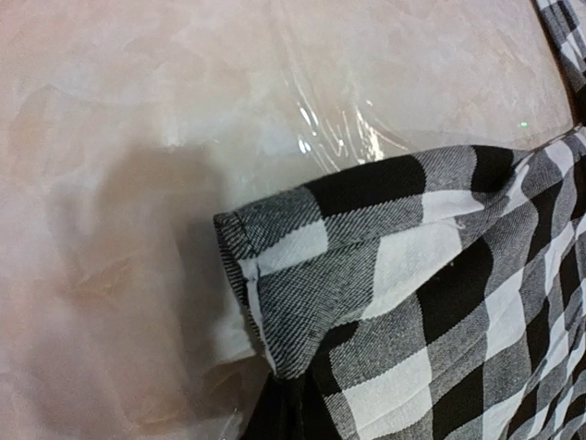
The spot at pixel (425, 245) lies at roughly 0.10 m from the camera.
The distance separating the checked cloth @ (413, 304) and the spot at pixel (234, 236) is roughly 0.07 m.
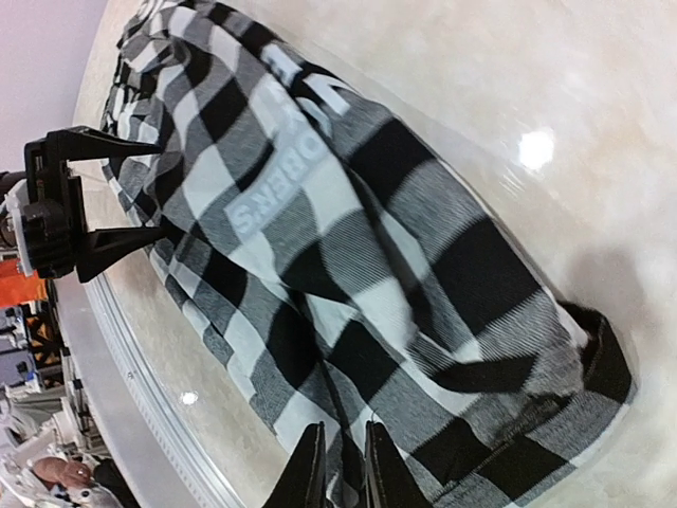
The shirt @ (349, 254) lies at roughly 0.16 m from the camera.
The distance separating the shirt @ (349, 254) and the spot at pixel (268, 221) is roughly 0.06 m.
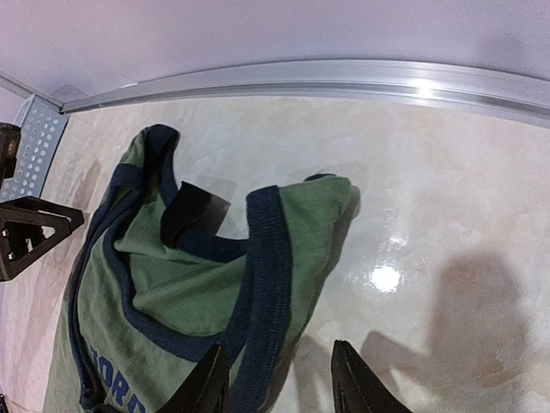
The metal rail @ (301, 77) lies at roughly 0.19 m from the camera.
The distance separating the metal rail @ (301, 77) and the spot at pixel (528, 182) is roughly 0.16 m.
